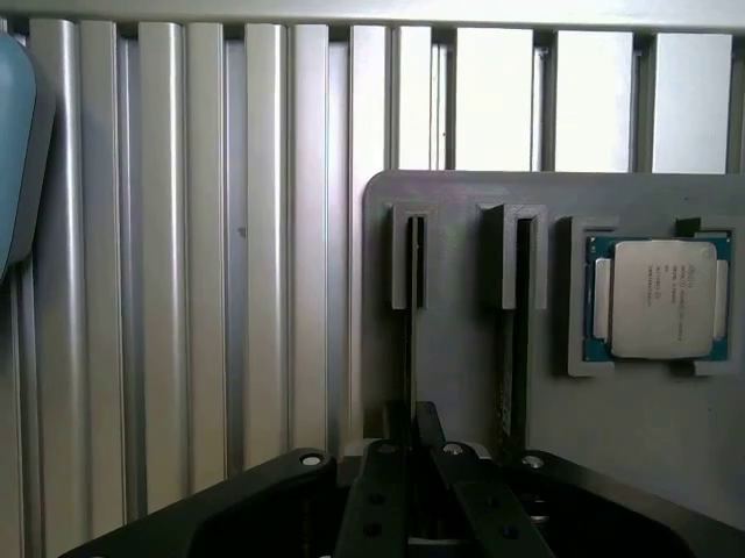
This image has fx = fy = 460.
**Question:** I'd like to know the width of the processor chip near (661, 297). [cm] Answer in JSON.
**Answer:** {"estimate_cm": 3.8}

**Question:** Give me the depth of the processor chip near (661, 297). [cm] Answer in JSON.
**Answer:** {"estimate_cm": 16.0}

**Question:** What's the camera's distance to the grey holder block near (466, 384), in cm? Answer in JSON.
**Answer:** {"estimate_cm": 17.4}

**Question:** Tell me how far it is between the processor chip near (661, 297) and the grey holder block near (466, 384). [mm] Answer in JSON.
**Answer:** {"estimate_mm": 76}

